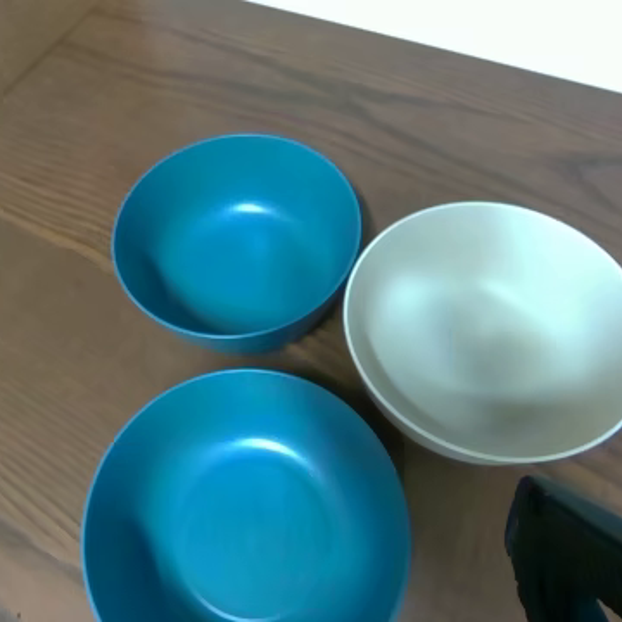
Looking through the wrist camera, do I go up or down to face the blue bowl near x=246, y=519 head-on?
Answer: down
how far in front of the tool tip is the blue bowl near x=246, y=519, along the approach
In centimetres, please. Just the number.
Answer: 18.0
whats the distance to the white cup from the gripper fingers
In centimetres, please. Just the number.
Answer: 34.5
Where does the blue bowl near x=246, y=519 sit laterally compared with the fingertips? In centimetres, please.
Answer: right 1.0
